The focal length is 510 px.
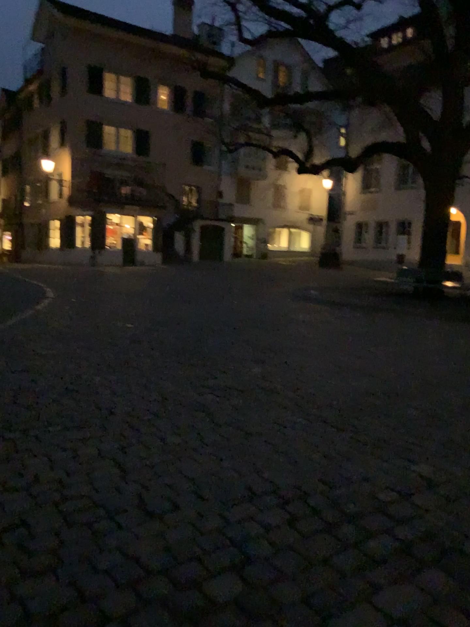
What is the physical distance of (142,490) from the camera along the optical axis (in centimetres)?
265

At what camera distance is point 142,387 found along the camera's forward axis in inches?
176

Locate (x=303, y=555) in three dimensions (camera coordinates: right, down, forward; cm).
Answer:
(29, 105, 217)

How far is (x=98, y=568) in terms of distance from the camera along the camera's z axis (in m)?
2.01

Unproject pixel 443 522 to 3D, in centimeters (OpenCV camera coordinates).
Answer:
(101, 104, 248)

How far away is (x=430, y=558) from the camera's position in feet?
7.20

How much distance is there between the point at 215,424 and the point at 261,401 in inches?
26.4

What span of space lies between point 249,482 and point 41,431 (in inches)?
58.2

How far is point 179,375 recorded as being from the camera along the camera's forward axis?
16.1 feet

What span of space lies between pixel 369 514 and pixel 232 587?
35.1 inches

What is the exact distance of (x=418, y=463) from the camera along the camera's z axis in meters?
3.15

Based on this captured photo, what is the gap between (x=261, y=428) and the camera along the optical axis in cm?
362

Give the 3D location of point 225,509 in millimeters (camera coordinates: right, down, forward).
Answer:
(-43, 986, 2492)

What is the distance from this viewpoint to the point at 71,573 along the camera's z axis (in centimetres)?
198

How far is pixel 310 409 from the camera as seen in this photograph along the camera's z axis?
13.4ft

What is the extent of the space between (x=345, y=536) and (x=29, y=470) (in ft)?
5.57

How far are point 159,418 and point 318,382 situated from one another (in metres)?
1.80
